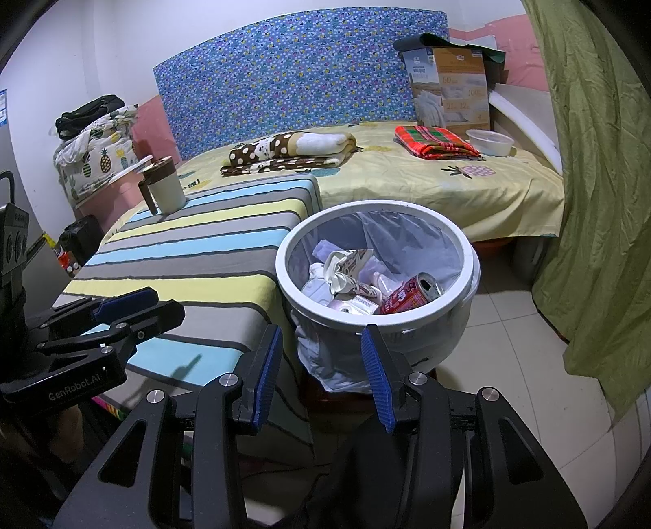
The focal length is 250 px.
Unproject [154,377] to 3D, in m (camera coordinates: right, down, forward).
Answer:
(-0.165, 0.107, 0.196)

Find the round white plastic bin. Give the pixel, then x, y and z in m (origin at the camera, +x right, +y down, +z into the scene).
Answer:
(467,260), at (0.164, -0.011, 0.241)

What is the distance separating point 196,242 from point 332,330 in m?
0.288

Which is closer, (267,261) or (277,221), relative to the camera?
(267,261)

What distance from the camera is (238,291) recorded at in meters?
0.277

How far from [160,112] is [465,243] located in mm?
1943

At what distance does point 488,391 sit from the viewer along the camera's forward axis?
0.064 metres

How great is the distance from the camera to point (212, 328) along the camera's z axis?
0.239 meters

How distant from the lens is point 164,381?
0.632ft

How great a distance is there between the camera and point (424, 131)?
0.880 m

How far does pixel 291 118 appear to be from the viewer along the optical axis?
1328 mm

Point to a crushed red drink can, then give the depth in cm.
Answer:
[407,299], 26.5 cm

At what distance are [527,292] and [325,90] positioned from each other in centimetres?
147.2

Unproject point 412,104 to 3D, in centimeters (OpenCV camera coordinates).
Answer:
(57.2, -100.8, 120.3)

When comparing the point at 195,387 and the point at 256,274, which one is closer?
the point at 195,387

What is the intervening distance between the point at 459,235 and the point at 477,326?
60.6 cm

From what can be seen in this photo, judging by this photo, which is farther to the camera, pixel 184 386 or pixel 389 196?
pixel 389 196

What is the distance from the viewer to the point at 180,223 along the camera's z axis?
0.475 metres

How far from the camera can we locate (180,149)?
144.9 centimetres
